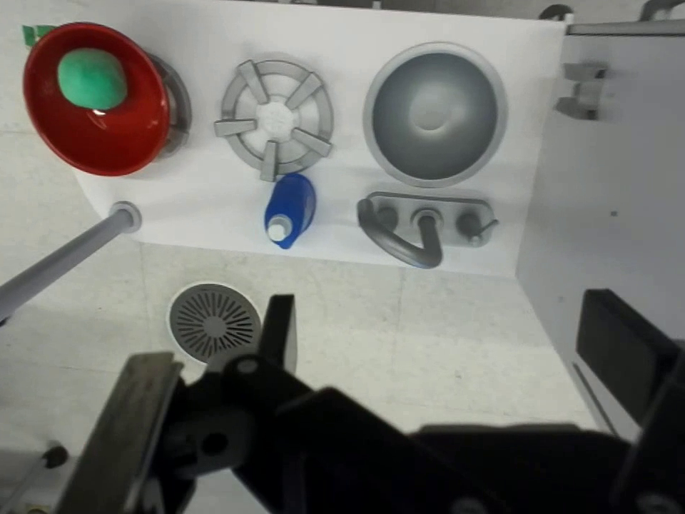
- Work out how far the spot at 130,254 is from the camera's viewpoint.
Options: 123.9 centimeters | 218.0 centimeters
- 123.9 centimeters
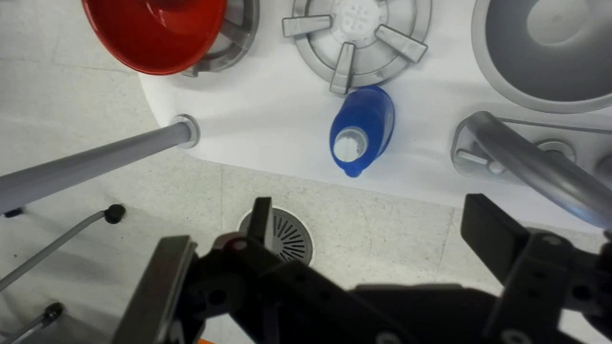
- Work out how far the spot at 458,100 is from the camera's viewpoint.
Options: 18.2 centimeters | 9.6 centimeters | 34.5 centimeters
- 34.5 centimeters
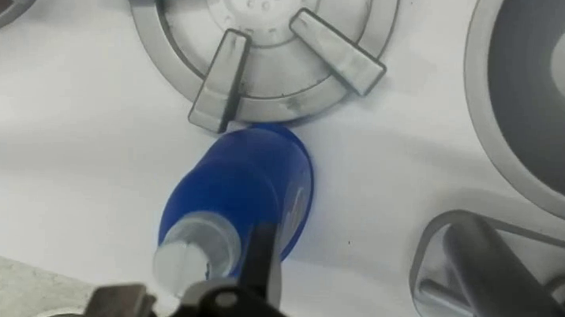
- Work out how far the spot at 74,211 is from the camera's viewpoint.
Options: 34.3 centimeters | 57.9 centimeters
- 34.3 centimeters
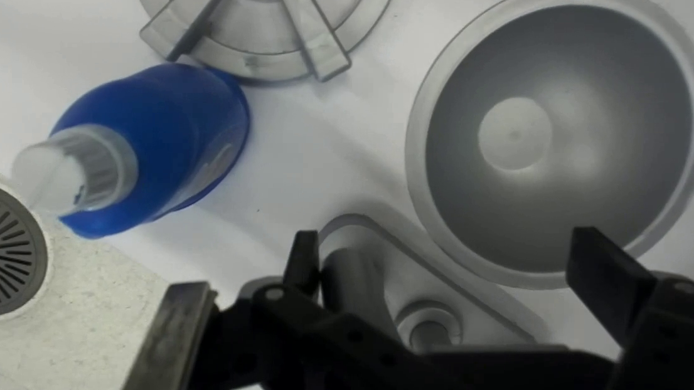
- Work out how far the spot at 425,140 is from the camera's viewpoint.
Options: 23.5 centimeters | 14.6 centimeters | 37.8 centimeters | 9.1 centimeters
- 23.5 centimeters
